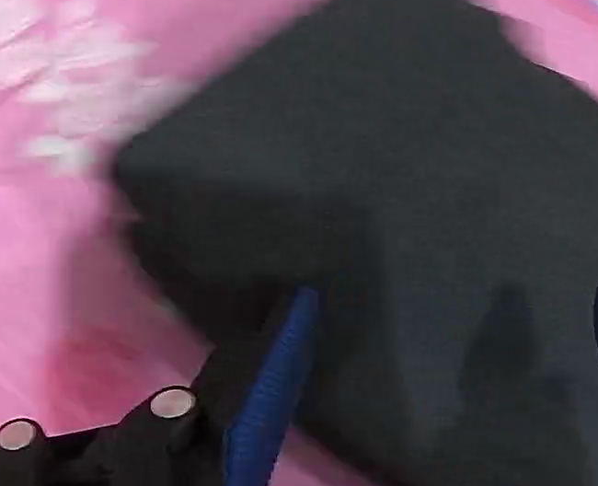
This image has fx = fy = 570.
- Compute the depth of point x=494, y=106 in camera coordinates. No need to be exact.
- Roughly 17 centimetres.
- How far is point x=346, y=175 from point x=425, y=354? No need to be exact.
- Roughly 5 centimetres.
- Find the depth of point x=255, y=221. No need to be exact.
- About 15 centimetres from the camera.
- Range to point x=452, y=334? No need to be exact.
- About 15 centimetres.
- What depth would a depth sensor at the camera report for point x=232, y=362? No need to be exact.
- Close to 9 centimetres.
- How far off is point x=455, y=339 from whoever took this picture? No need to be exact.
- It's about 15 centimetres away.
